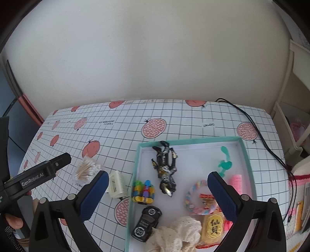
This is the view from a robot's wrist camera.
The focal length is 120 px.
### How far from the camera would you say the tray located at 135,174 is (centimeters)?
22.6 centimeters.

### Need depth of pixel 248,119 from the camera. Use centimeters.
27.3 centimeters.

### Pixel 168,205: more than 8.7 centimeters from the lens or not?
Yes.

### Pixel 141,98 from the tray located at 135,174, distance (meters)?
0.366 meters.

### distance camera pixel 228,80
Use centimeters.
32.9 centimeters.

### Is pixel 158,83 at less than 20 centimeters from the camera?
No.

